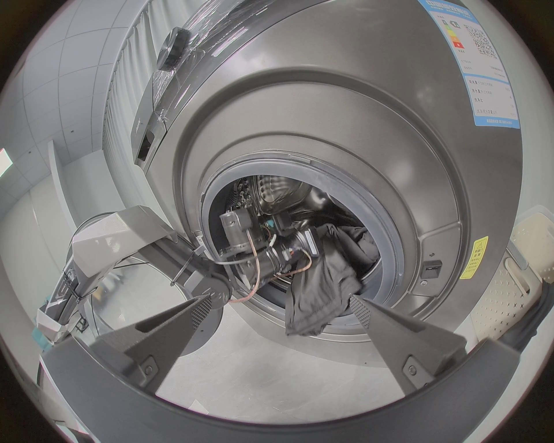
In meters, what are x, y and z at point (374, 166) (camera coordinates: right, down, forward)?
(0.076, -0.043, 0.102)

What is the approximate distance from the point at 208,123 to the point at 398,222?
0.220 metres

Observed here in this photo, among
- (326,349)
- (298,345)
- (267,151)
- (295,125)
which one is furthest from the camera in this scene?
(298,345)

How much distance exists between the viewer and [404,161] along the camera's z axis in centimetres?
8.6

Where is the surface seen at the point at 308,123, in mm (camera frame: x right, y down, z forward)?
(25, -79, 107)

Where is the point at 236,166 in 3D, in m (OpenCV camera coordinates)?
(-0.045, -0.060, 0.155)

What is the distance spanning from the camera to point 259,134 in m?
0.131

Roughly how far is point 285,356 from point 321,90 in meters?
0.704

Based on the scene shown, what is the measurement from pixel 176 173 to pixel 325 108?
0.787 feet

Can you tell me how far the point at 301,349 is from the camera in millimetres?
410

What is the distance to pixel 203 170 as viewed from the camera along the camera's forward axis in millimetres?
194

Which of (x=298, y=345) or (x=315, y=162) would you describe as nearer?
(x=315, y=162)

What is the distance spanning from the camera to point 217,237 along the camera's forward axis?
286mm

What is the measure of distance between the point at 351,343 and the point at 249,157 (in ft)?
1.289

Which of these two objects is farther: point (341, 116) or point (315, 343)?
point (315, 343)

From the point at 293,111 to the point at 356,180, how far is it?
7.7cm

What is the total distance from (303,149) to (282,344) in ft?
2.147

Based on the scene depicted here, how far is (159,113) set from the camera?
15.1 centimetres

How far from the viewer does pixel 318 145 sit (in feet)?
0.374

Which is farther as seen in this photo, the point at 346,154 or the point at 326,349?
the point at 326,349

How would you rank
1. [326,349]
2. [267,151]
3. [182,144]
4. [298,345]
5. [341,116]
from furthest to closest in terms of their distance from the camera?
1. [298,345]
2. [326,349]
3. [182,144]
4. [267,151]
5. [341,116]

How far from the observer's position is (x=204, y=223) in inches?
9.90

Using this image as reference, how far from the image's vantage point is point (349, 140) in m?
0.100
